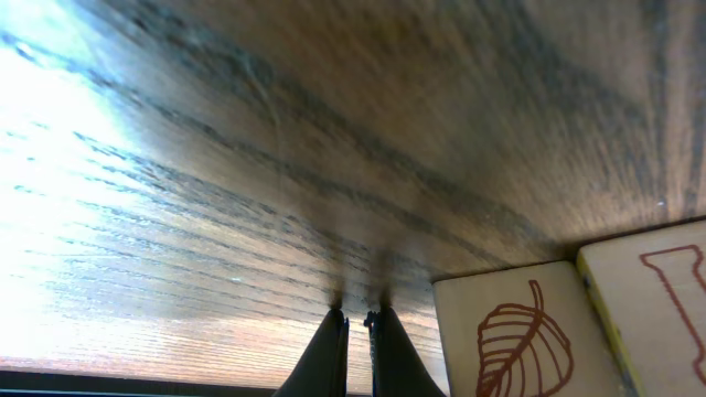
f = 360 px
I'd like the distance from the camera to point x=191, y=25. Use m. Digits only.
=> 0.028
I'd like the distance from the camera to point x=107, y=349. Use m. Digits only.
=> 0.118
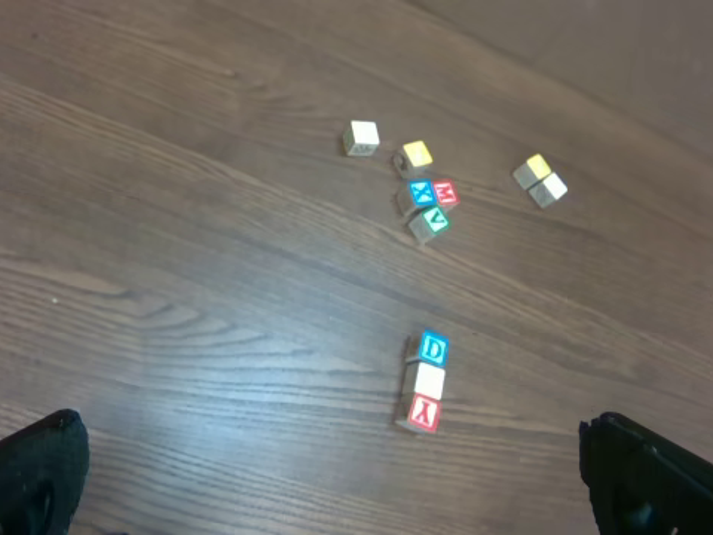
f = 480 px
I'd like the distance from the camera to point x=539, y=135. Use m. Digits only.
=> 0.713
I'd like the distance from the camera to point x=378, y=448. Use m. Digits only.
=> 0.471
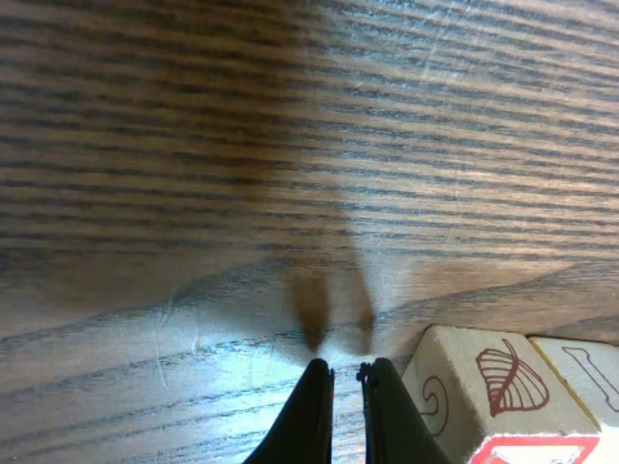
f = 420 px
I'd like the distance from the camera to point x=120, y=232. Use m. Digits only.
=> 0.078
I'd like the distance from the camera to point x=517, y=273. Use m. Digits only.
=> 0.095
